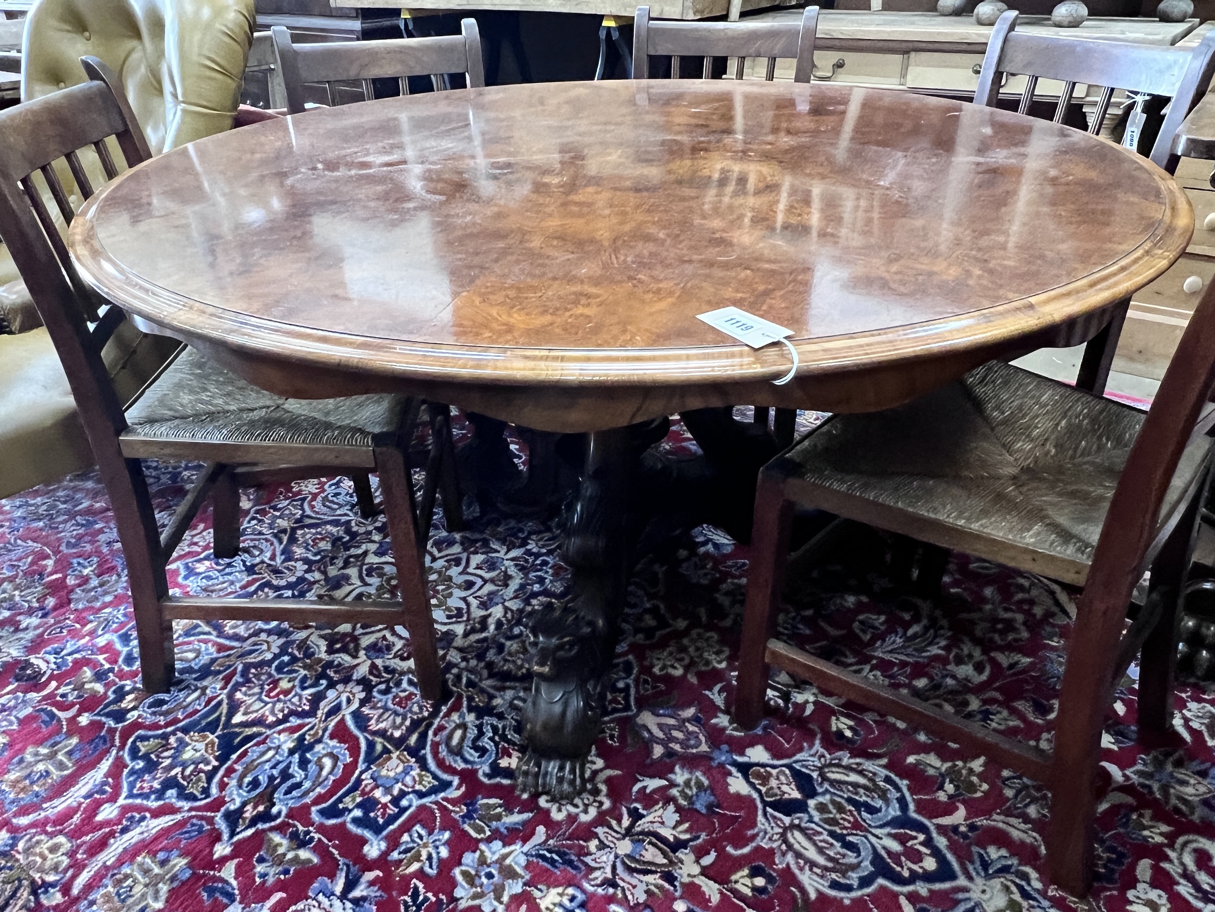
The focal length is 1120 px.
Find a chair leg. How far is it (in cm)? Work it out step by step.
Position in the image: (1083, 732)
Opposite edges: (1063, 888), (1102, 577)
Apparent size = sqrt((1102 - 1063)^2 + (888 - 577)^2) = 313 px
Actual size ≈ 38.5 cm
Distance = focal length * actual size / apparent size = 1120 * 38.5 / 313 = 137.8 cm
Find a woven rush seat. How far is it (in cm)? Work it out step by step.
Position in the image: (252, 411)
Opposite edges: (132, 406), (400, 421)
Apparent size = sqrt((400 - 132)^2 + (421 - 406)^2) = 268 px
Actual size ≈ 39.7 cm
Distance = focal length * actual size / apparent size = 1120 * 39.7 / 268 = 165.9 cm
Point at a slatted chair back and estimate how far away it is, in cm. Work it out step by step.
Position in the image: (377, 61)
Opposite edges: (280, 68), (479, 56)
Apparent size = sqrt((479 - 280)^2 + (68 - 56)^2) = 199 px
Actual size ≈ 39.9 cm
Distance = focal length * actual size / apparent size = 1120 * 39.9 / 199 = 224.6 cm
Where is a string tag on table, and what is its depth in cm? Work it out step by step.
Position in the image: (752, 332)
Opposite edges: (710, 310), (797, 360)
Apparent size = sqrt((797 - 710)^2 + (360 - 310)^2) = 100 px
Actual size ≈ 10.4 cm
Distance = focal length * actual size / apparent size = 1120 * 10.4 / 100 = 116.5 cm
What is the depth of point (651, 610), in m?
1.964
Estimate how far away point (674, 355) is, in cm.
112.2
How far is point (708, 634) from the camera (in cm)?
190.6
